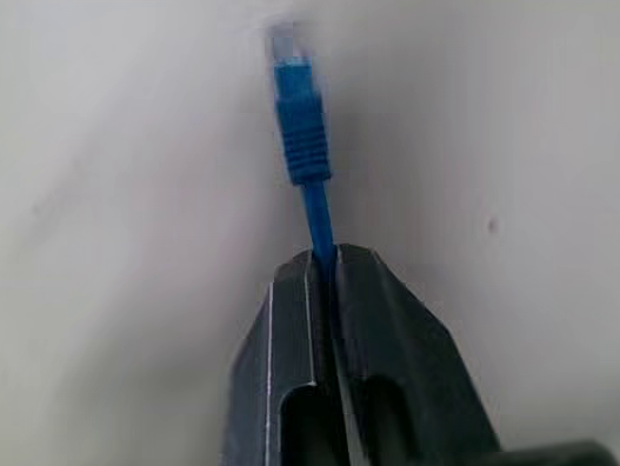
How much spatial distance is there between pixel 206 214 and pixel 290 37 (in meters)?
0.045

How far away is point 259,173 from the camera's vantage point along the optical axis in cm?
10.5

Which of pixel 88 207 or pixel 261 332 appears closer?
pixel 261 332

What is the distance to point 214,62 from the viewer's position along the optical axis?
0.106 meters

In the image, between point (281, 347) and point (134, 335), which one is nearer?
point (281, 347)

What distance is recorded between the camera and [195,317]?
0.337 feet

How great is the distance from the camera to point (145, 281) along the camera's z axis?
0.103m

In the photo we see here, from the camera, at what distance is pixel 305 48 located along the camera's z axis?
10.7cm

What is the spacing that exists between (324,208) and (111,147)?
5.3 centimetres

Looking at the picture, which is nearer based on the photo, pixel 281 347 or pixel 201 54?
pixel 281 347

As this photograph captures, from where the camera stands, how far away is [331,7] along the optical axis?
0.354 feet

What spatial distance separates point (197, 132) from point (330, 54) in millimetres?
35

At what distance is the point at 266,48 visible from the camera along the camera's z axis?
0.107 metres

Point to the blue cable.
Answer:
(305, 139)

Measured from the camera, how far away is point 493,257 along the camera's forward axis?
10.4cm

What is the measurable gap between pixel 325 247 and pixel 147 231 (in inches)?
1.66

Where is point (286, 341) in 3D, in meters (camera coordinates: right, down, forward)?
(-0.004, 0.017, 0.070)

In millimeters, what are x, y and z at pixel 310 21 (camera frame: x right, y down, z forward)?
(0, -49, 108)
